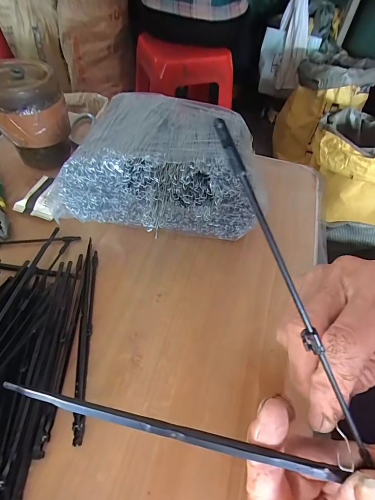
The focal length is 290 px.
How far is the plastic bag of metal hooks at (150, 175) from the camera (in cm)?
34.7
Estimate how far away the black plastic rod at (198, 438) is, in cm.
14.1
